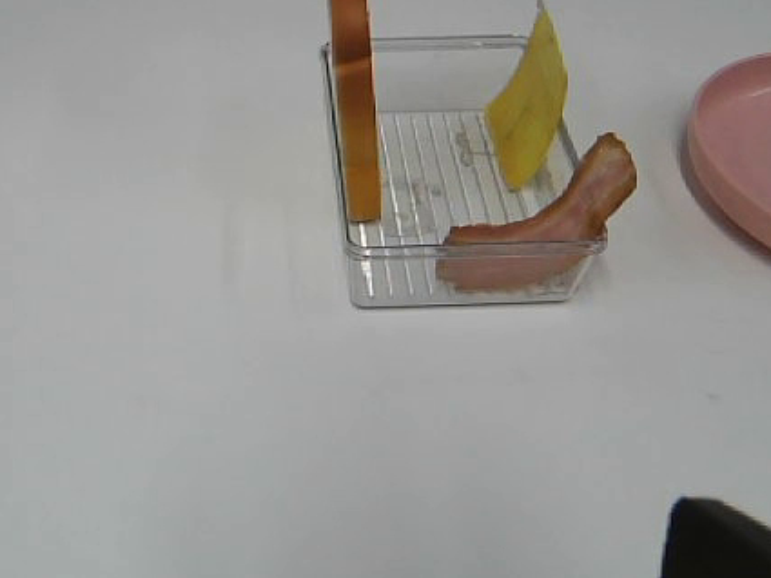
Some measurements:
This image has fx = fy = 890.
[request] Determine the left-right offset of the bacon strip @ <603, 182> from the fingertips. (Unit: mm) No need to be exact.
[reply] 157 mm to the right.
[request] Forward distance along the tool axis, fingertips to the bacon strip @ <603, 182>, in mm? No need to be exact.
[reply] 344 mm.
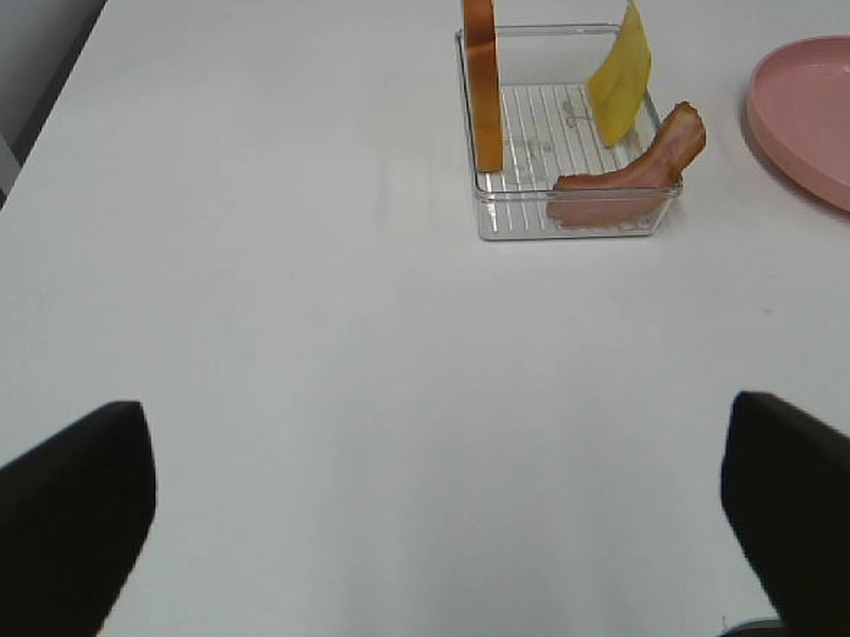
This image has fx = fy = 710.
[request] Determine the left-right offset of the bacon strip @ <679, 140> from the fingertips. (Unit: mm) No need to be exact.
[reply] 157 mm to the right.
[request] Forward distance along the tool axis, fingertips to the bacon strip @ <679, 140>, in mm? No need to be exact.
[reply] 344 mm.
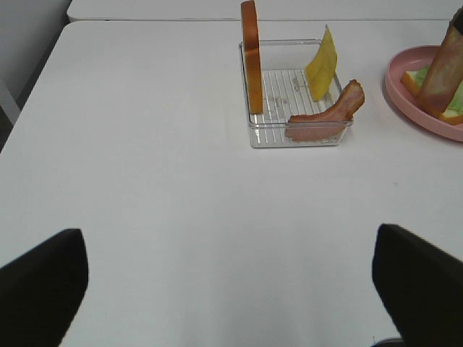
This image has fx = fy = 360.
[request] Determine the left-right offset of the bacon strip @ <351, 99> from the fingertips. (Unit: mm) No need to be exact.
[reply] 157 mm to the right.
[request] Forward distance along the tool axis, fingertips to the bacon strip @ <351, 99>, in mm? No need to be exact.
[reply] 344 mm.
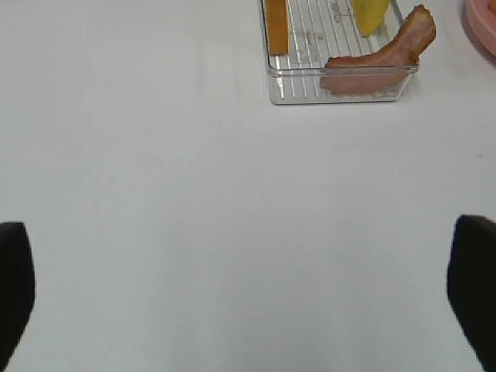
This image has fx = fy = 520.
[request] Determine the left-right offset of the bacon strip @ <416, 34> from the fingertips. (Unit: mm) No need to be exact.
[reply] 157 mm to the right.
[request] Forward distance along the tool axis, fingertips to the bacon strip @ <416, 34>, in mm? No need to be exact.
[reply] 344 mm.
